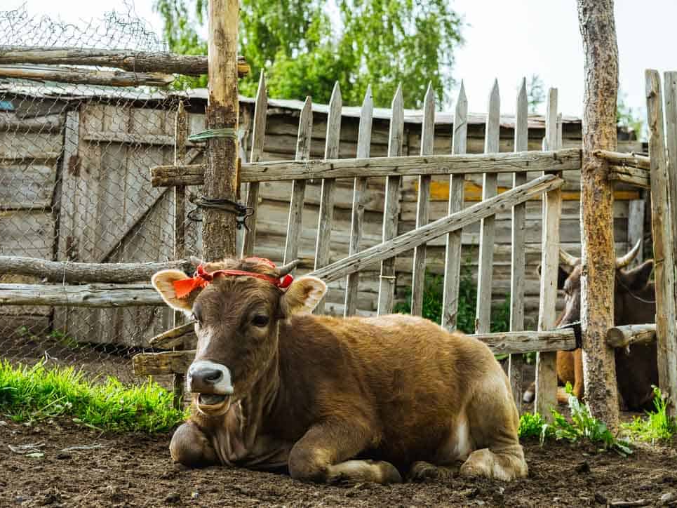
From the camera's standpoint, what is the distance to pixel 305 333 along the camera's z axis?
485 cm

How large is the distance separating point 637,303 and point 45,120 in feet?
24.9

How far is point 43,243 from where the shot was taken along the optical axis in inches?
422

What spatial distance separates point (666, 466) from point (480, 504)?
1.90 m

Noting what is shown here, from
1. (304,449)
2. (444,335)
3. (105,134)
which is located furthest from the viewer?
(105,134)

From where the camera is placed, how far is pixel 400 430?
4747 millimetres

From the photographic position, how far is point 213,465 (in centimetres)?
458

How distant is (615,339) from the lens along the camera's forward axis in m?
6.33

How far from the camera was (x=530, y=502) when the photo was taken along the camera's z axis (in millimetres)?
4074

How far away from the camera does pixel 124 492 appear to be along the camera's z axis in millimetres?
3778

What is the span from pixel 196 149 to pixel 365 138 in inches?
194

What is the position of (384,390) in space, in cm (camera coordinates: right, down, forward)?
(27, 79, 478)

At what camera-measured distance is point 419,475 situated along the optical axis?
4.60m

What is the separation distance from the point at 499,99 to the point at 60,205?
6331 mm

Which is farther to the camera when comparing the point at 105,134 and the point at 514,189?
the point at 105,134

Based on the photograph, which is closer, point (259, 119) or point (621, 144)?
point (259, 119)

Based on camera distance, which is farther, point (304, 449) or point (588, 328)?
point (588, 328)

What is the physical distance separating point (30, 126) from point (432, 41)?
1637 centimetres

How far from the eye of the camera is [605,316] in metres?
6.42

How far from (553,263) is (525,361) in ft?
15.2

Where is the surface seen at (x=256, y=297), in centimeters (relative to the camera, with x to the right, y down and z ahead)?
(-43, 23, 434)

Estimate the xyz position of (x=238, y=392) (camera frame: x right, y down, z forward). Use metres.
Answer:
(-0.51, 0.70, 4.15)

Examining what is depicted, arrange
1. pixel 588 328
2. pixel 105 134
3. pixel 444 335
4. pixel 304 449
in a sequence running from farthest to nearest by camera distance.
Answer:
pixel 105 134, pixel 588 328, pixel 444 335, pixel 304 449
